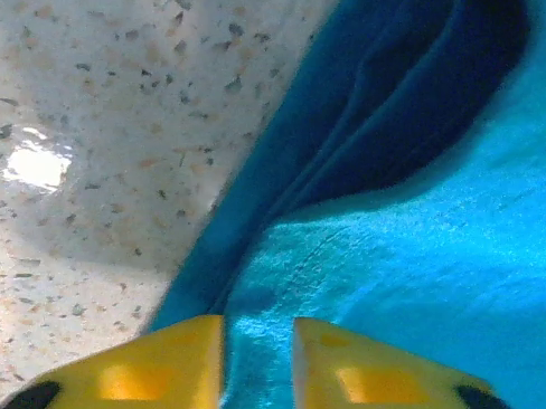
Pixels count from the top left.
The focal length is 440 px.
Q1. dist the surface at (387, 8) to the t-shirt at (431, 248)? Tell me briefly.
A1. It's about 2.0 inches.

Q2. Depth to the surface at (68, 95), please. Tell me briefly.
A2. I'd say 3.0 inches.

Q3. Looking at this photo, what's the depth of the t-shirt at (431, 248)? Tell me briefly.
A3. Its depth is about 3.8 inches.

